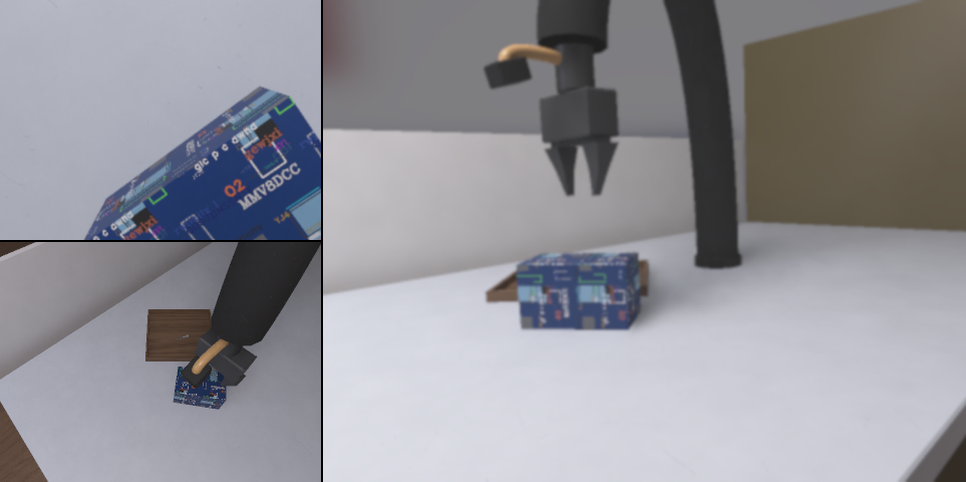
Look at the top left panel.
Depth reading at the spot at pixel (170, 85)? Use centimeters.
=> approximately 27.2 centimeters
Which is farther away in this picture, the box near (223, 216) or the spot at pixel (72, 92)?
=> the spot at pixel (72, 92)
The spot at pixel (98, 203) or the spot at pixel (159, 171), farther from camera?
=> the spot at pixel (98, 203)
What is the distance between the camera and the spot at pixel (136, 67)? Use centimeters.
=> approximately 27.1 centimeters
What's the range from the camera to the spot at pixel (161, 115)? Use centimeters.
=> approximately 27.5 centimeters
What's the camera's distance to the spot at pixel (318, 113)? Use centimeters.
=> approximately 26.9 centimeters
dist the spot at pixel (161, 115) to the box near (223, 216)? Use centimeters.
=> approximately 9.6 centimeters
